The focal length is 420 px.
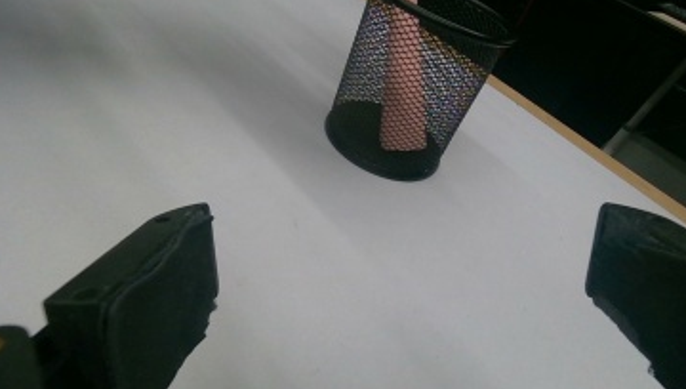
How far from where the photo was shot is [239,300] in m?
0.17

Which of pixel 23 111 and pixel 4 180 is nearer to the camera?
pixel 4 180

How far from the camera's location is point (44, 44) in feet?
0.82

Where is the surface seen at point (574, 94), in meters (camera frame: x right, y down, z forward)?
(0.898, -0.388, 1.548)

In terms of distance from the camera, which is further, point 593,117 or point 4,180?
point 593,117

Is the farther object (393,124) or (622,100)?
(622,100)

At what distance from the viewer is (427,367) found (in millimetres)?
168

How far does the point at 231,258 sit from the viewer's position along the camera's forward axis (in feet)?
0.59

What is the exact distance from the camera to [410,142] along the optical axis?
0.24 m

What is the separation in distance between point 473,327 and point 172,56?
0.25 meters

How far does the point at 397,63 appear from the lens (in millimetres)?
215

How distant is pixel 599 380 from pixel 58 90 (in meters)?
0.31

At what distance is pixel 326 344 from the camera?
16.3 cm

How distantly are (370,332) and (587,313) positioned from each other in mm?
132

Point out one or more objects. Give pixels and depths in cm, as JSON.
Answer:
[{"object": "pink handle", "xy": [401, 86], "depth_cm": 22.1}]

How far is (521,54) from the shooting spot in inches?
68.09

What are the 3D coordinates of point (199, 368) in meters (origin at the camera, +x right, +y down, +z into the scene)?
(-0.048, 0.059, 0.142)

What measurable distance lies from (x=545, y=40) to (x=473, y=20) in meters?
1.65
